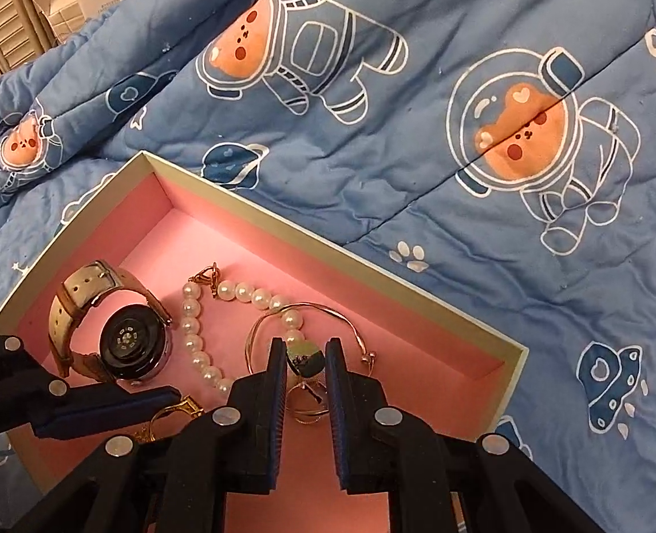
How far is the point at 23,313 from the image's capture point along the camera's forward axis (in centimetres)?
12.9

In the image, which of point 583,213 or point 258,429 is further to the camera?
point 583,213

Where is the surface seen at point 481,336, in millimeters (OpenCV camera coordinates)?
(53, 24, 112)

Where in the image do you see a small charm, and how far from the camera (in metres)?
(305, 358), 0.132 metres

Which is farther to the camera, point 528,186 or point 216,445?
point 528,186

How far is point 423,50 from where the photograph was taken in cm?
13.1

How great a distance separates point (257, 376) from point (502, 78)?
152 mm

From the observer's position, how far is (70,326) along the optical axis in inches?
4.18

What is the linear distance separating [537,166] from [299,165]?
127 millimetres

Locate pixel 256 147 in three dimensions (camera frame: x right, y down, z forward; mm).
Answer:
(-42, -71, 197)

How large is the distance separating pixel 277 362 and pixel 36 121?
259 millimetres

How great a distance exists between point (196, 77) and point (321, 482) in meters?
0.215

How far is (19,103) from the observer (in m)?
0.180

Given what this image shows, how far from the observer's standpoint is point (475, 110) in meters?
0.139

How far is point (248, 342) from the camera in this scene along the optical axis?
15.8 centimetres

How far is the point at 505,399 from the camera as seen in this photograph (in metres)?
0.096

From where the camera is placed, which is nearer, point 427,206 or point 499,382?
point 499,382

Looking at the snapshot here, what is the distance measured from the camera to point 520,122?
133 mm
